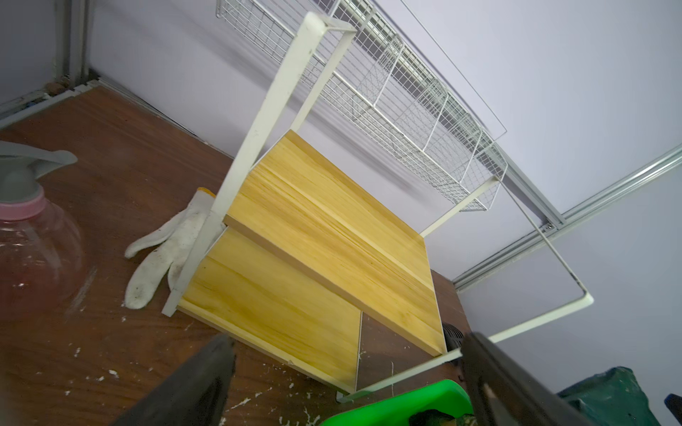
With the gripper as reference, the green basket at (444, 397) sits to the right.
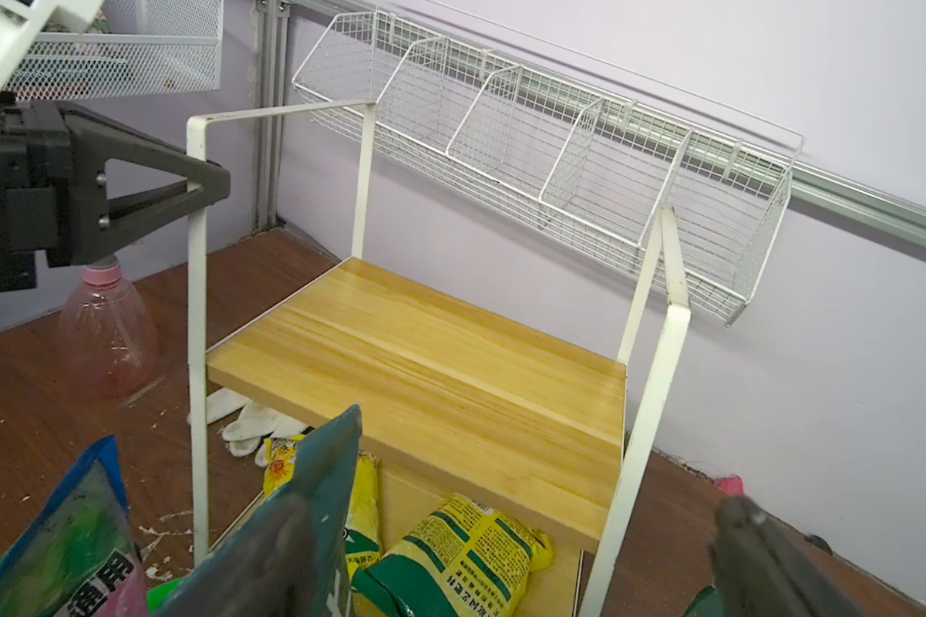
With the gripper as reference, the yellow-and-green fertilizer bag at (447, 583) sits to the left.
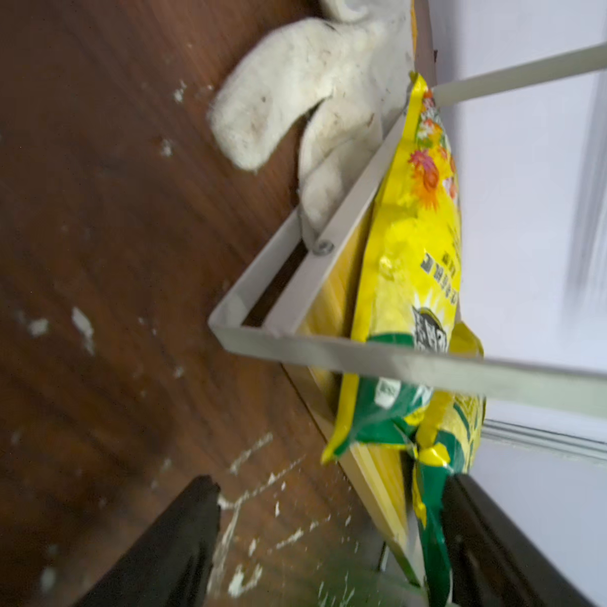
With the gripper as reference, the yellow-and-green fertilizer bag at (410, 260) sits to the right.
